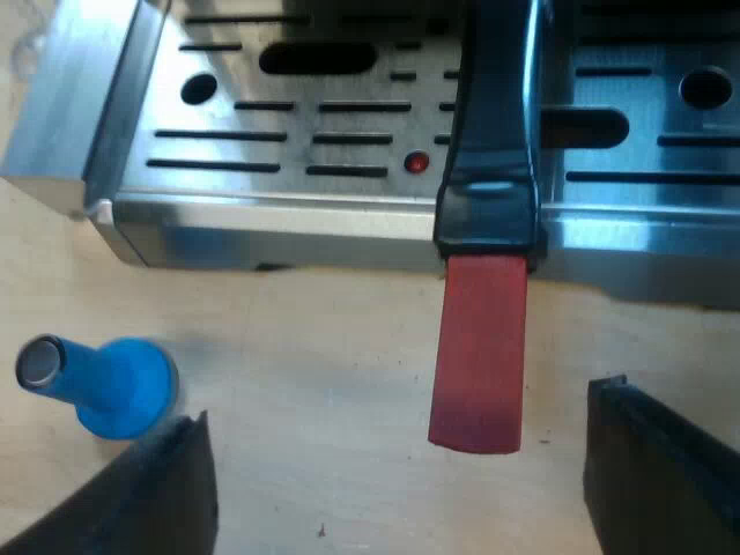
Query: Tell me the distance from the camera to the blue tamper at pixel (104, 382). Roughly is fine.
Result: Roughly 32 cm from the viewpoint.
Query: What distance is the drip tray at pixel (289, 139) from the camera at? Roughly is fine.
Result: Close to 32 cm.
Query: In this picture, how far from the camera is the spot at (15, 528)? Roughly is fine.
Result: 35 cm from the camera.
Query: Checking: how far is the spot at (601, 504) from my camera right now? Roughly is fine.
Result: Depth: 11 cm.
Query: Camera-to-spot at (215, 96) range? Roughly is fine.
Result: Close to 33 cm.
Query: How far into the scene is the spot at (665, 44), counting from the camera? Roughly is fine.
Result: Around 29 cm.
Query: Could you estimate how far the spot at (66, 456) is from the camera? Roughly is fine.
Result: Maybe 35 cm.
